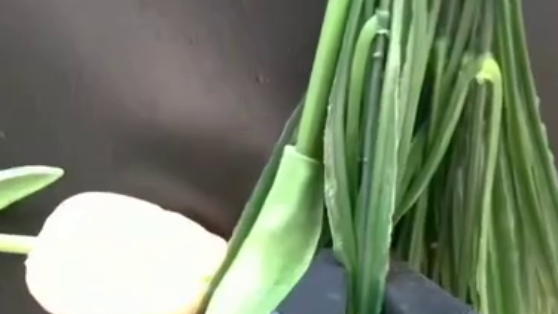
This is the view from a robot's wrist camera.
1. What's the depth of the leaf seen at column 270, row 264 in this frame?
109 millimeters, roughly.
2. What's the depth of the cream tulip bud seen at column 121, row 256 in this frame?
117 millimeters, roughly.
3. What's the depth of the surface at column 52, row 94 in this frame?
138 millimeters, roughly.
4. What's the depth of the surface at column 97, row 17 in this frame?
134 millimeters, roughly.
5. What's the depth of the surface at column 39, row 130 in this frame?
140 millimeters, roughly.
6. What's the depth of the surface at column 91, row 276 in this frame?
115 millimeters, roughly.
